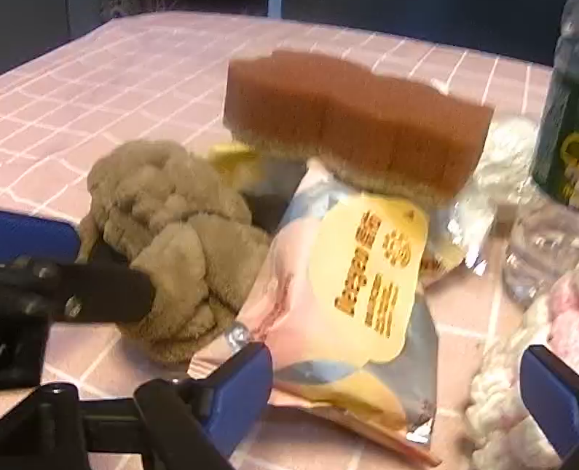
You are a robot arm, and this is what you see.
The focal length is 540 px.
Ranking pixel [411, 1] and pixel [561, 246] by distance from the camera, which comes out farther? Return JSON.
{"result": "pixel [411, 1]"}
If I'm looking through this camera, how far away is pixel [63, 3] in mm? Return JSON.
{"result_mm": 2438}
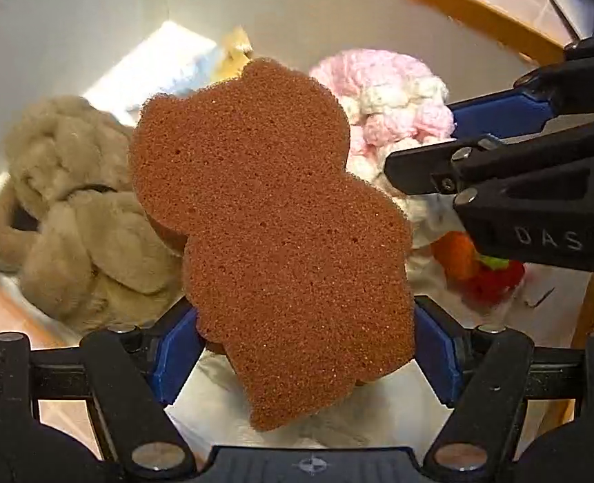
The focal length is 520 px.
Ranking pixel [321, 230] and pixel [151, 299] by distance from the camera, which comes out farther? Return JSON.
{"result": "pixel [151, 299]"}
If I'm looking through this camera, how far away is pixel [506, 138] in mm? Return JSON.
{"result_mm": 190}
